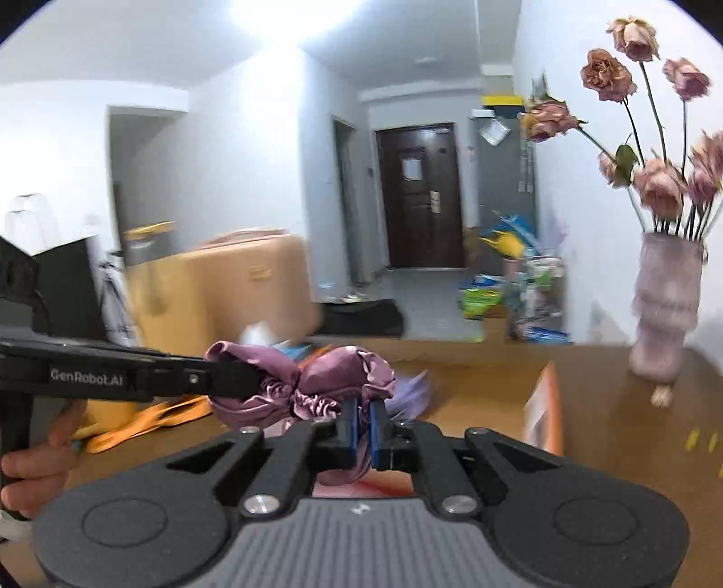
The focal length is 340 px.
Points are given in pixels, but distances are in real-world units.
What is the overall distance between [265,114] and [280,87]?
0.975 ft

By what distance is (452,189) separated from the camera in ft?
14.262

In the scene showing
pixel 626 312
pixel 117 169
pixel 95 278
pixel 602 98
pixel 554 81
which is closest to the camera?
pixel 602 98

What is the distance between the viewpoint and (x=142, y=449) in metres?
0.403

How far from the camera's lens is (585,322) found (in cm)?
140.7

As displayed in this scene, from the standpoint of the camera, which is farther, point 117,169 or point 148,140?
point 117,169

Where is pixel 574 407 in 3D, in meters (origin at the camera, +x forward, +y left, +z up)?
(0.401, -0.301, -0.114)

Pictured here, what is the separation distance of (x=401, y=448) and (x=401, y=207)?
4944mm

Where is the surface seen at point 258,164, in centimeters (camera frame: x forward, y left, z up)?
(275.0, 97.0, 150.3)

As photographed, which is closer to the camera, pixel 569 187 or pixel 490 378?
pixel 490 378

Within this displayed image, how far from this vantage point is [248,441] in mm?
80

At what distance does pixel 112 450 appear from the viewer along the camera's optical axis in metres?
0.395

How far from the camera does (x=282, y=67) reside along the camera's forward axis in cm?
233.5

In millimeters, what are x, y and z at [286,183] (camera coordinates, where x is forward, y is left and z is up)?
(2748, 683, 1271)

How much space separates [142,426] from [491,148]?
3098 mm

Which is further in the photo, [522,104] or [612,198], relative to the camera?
[522,104]

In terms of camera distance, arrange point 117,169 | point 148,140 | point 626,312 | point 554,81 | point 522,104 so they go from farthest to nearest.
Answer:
point 117,169 → point 148,140 → point 522,104 → point 554,81 → point 626,312

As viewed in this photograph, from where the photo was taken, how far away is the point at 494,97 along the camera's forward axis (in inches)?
95.93

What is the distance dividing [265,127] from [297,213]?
2.996 feet

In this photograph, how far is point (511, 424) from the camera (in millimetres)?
396

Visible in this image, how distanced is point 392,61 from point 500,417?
4021 millimetres

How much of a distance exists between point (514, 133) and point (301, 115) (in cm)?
191.6

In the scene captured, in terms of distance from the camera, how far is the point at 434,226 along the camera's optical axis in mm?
4621
